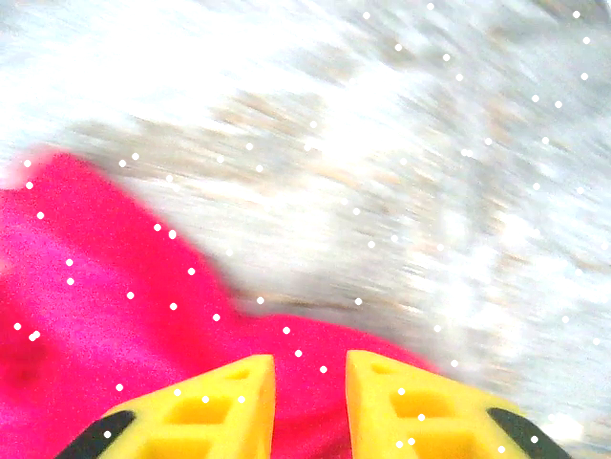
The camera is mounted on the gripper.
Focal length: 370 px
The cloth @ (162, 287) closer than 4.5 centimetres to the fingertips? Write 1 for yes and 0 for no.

0

